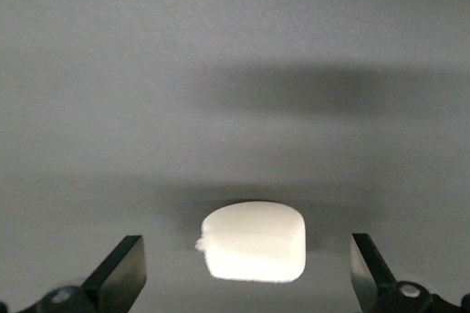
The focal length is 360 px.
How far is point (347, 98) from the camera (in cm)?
22.3
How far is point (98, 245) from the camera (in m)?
0.247
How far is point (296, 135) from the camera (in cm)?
22.9
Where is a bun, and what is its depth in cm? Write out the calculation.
Position in the image: (255, 240)
Opposite edges: (250, 202), (250, 280)
Span in the image = 280 - 202 = 78 px
True span ~ 4.7 cm
Distance = focal length * true span / span in the image = 360 * 4.7 / 78 = 21.7 cm
